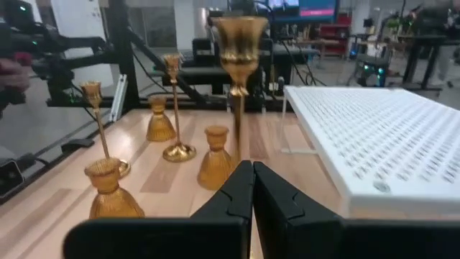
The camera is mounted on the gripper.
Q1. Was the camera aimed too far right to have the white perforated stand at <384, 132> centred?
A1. no

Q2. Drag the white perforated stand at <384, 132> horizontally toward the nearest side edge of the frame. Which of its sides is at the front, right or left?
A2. right

